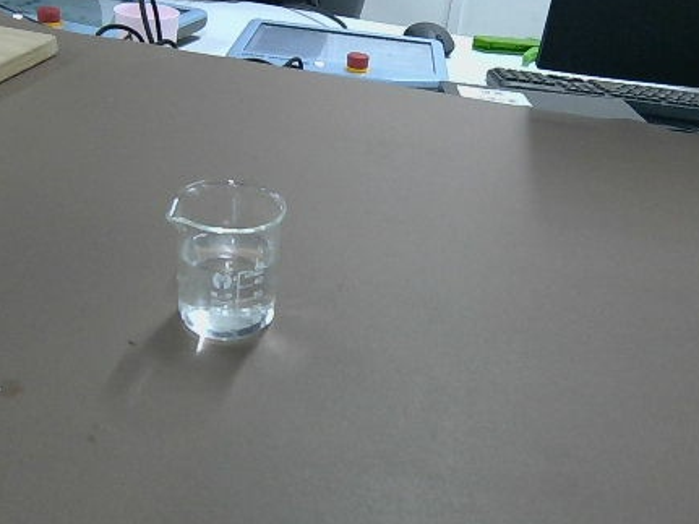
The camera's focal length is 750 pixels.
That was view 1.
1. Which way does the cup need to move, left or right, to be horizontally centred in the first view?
Right.
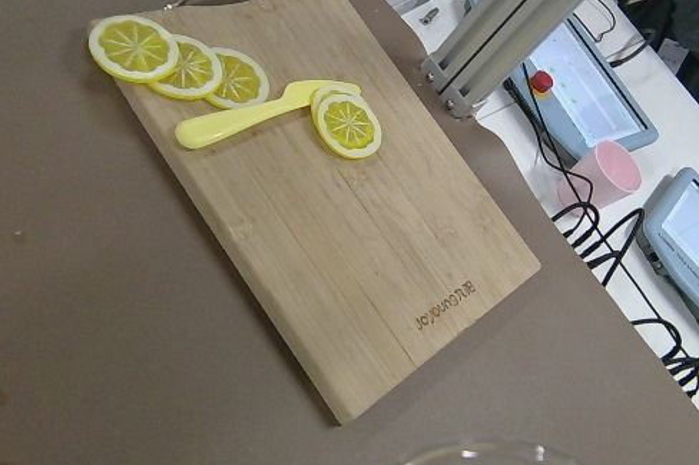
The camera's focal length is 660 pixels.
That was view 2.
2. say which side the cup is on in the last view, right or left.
Right.
